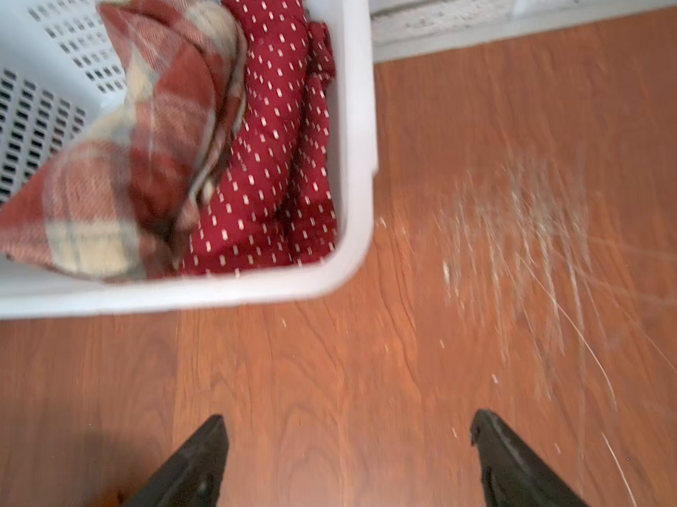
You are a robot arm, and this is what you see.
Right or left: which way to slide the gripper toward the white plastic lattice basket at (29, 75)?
I'd say left.

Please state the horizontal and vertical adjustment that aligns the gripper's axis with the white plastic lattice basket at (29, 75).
Move 31.4 cm left and 10.0 cm up.

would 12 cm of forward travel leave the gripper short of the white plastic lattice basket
Yep

